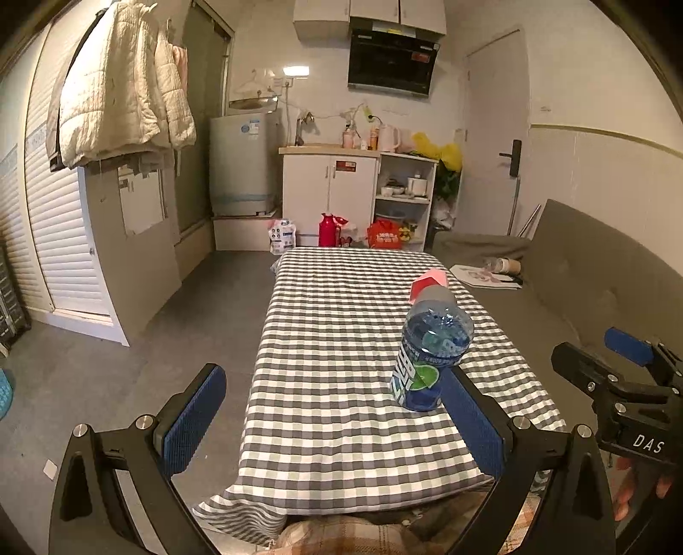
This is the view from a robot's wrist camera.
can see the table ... yes
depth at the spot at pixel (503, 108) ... 1.19 metres
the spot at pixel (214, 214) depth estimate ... 1.86 metres
